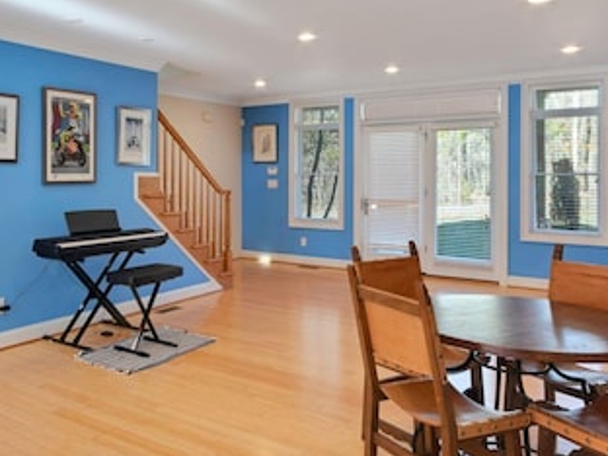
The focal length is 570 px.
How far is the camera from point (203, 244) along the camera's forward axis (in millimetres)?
6516

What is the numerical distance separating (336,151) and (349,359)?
4172 mm

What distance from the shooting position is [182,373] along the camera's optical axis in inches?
150

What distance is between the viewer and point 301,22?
4152 mm

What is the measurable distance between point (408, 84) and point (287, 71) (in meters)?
1.74

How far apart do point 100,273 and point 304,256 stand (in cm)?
381

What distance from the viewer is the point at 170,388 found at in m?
3.54

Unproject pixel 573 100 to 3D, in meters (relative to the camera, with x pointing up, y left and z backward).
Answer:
(1.41, -2.84, -6.57)

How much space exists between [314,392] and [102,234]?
2.10 m

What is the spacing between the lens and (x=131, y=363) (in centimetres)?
388

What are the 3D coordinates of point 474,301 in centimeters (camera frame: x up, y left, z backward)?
(-33, -78, -293)

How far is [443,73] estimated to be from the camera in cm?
652

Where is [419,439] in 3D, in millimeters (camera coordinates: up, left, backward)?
(-874, -462, -2647)

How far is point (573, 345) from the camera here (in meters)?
2.17

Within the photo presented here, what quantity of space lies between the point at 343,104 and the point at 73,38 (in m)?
4.18

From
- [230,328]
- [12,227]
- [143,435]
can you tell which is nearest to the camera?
[143,435]

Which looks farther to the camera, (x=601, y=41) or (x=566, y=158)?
(x=566, y=158)

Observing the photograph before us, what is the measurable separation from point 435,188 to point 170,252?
3375mm

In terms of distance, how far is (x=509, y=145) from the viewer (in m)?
6.82

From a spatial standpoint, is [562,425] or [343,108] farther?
[343,108]

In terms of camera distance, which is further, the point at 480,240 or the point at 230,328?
the point at 480,240

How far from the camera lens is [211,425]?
3.08 m

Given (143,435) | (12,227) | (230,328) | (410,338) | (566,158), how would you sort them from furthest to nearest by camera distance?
(566,158), (230,328), (12,227), (143,435), (410,338)
